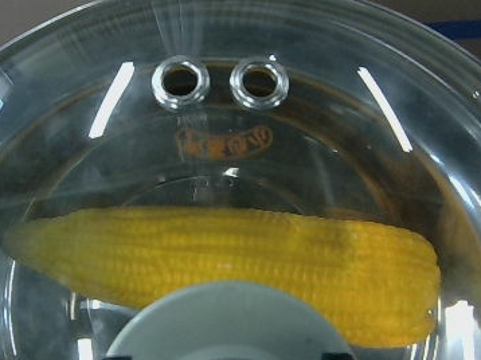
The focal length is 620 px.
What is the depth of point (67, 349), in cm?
27.2
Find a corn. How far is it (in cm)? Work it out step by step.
Pixel: (368, 274)
Opposite edges: (16, 225), (437, 295)
Apparent size = √((437 - 16)² + (295 - 225)²) = 427 px
True size ≈ 16.8 cm
Depth = focal length × true size / apparent size = 620 × 16.8 / 427 = 24.4 cm
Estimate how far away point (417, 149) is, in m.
0.218
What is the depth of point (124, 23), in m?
0.206
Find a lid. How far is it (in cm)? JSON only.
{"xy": [195, 93], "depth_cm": 23.2}
